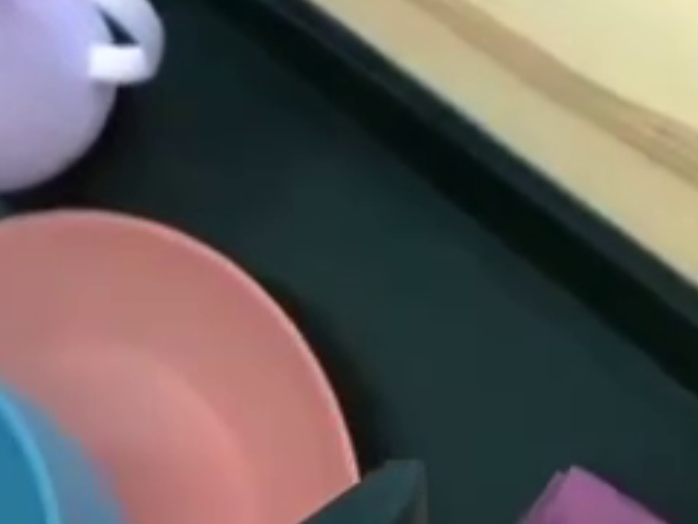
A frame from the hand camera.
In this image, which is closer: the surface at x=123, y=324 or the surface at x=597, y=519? The surface at x=597, y=519
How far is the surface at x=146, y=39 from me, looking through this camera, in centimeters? About 33.1 cm
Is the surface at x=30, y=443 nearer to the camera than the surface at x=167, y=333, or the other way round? The surface at x=30, y=443
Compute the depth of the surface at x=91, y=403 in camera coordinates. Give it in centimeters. About 33.5 cm
